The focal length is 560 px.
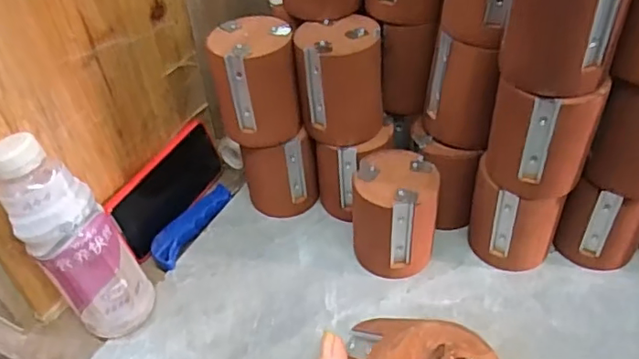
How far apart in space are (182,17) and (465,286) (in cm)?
39.5

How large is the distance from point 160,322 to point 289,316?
120 millimetres

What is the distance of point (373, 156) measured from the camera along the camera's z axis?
1.731ft

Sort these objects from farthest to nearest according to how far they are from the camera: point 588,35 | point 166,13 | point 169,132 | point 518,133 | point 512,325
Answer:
1. point 169,132
2. point 166,13
3. point 512,325
4. point 518,133
5. point 588,35

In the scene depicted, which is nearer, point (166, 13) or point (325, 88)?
point (325, 88)

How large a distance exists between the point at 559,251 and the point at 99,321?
43.3 centimetres

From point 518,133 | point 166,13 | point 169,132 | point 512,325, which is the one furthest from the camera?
point 169,132

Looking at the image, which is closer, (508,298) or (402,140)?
(508,298)

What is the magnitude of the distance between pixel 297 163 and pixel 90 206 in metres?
0.206

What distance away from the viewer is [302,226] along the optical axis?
0.604 m

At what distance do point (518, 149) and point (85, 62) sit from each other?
1.225 ft

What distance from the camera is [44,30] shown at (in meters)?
0.445

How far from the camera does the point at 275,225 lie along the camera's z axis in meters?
0.606

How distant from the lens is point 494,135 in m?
0.479

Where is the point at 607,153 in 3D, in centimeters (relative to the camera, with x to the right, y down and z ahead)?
(23.6, -2.2, 45.8)

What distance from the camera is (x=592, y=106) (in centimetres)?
40.8

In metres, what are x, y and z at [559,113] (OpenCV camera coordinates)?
(0.177, -0.049, 0.413)

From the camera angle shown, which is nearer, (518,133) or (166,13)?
(518,133)

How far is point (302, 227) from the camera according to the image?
0.604 m

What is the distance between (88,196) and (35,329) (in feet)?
0.573

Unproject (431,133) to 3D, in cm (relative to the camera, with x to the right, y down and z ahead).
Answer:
(10.7, -4.4, 53.6)

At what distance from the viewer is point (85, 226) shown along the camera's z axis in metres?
0.455

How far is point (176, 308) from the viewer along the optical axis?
533mm
